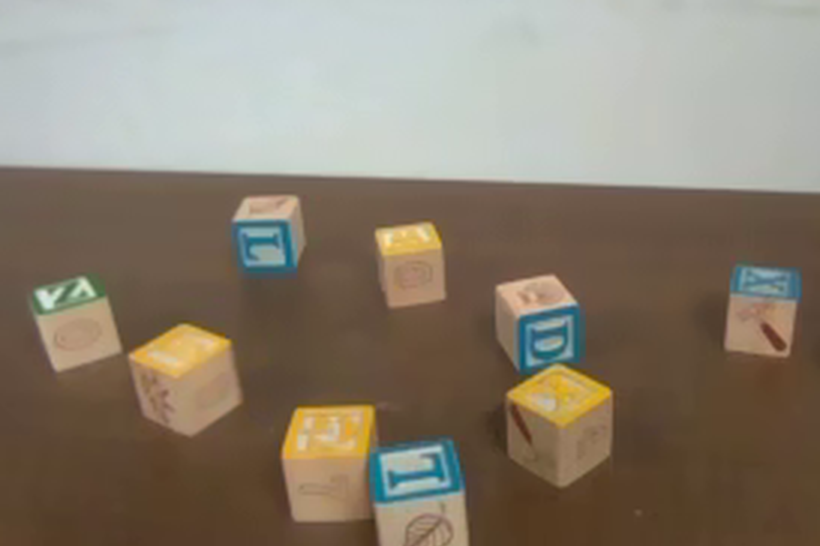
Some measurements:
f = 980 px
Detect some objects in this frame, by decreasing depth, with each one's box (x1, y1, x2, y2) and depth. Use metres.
wooden alphabet block: [231, 195, 306, 276]; 0.517 m
wooden alphabet block: [375, 222, 445, 309]; 0.484 m
wooden alphabet block: [724, 264, 802, 357]; 0.447 m
wooden alphabet block: [30, 276, 123, 372]; 0.444 m
wooden alphabet block: [496, 276, 583, 375]; 0.433 m
wooden alphabet block: [129, 324, 243, 435]; 0.393 m
wooden alphabet block: [505, 366, 613, 486]; 0.359 m
wooden alphabet block: [282, 405, 375, 522]; 0.346 m

